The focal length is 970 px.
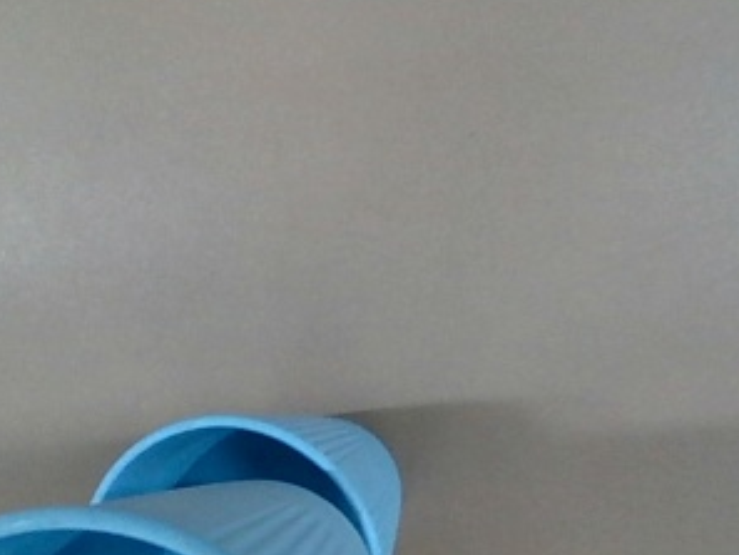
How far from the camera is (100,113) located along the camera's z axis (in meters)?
0.371

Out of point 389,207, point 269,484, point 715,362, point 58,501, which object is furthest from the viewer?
point 58,501

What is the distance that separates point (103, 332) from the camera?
0.371 meters

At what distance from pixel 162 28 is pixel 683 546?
0.866 ft

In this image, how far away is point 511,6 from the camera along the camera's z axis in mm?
338

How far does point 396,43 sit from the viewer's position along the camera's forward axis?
34.7 centimetres

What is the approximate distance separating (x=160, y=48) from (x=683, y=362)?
0.219 metres

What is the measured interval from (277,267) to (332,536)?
7.16 inches

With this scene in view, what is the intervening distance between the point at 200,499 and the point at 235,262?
0.602 ft

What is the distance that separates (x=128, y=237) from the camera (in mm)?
369

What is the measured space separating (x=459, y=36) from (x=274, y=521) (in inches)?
8.74

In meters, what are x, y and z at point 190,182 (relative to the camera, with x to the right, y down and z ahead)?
(-0.065, -0.034, 0.363)

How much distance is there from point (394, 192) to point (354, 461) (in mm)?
102

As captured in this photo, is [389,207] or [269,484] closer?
[269,484]

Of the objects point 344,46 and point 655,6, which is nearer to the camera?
point 655,6

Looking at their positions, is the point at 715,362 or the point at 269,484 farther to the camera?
the point at 715,362

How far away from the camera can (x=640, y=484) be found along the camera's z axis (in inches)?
12.91

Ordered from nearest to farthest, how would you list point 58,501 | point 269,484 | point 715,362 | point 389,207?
point 269,484 → point 715,362 → point 389,207 → point 58,501

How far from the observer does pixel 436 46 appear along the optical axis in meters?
0.344

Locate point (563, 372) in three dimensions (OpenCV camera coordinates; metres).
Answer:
(0.068, 0.033, 0.334)

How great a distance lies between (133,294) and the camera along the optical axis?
0.368 metres

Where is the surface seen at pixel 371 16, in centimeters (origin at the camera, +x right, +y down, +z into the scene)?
(0.1, -9.1, 34.9)

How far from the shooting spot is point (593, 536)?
332mm
